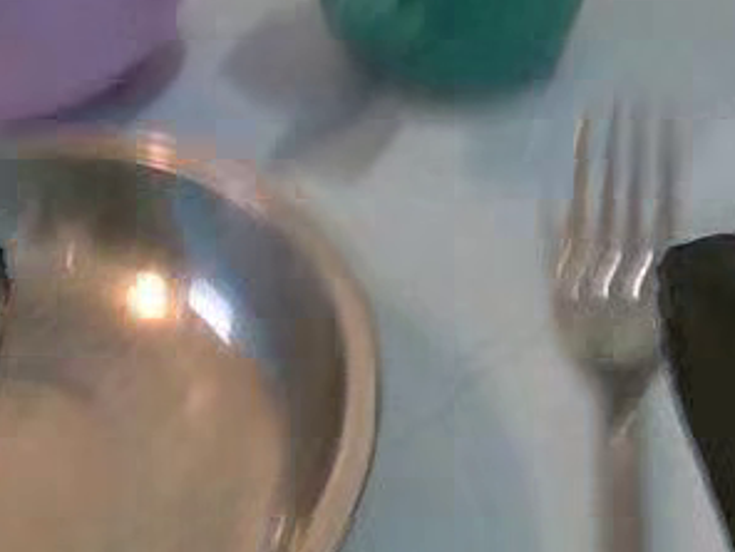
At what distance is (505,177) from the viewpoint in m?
0.246

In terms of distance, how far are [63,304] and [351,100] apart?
0.114 meters

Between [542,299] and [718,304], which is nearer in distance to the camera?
[718,304]

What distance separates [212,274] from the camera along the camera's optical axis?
0.647 feet

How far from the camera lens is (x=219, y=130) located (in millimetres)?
281

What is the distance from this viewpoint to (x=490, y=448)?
18.0 cm

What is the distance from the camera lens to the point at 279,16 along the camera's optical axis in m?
0.335

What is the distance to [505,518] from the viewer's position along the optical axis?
0.554 ft

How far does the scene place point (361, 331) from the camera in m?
0.164

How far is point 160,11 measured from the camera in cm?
26.6

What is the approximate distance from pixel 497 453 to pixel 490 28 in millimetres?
119

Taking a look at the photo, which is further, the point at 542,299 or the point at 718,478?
the point at 542,299

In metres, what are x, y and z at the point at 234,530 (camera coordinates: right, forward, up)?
(-0.022, 0.166, -0.041)

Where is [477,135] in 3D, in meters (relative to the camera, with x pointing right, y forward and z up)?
(0.028, 0.262, 0.036)

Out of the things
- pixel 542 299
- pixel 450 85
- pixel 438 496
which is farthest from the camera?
pixel 450 85

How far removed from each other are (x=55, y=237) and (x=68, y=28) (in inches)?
2.30

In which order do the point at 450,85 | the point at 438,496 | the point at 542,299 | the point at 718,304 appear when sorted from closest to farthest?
the point at 718,304, the point at 438,496, the point at 542,299, the point at 450,85

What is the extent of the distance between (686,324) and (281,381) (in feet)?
0.315

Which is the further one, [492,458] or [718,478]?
[492,458]

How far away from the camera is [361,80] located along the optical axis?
0.293 meters

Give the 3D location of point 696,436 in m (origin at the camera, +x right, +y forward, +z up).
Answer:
(0.030, 0.096, -0.015)

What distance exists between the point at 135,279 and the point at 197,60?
0.129 m
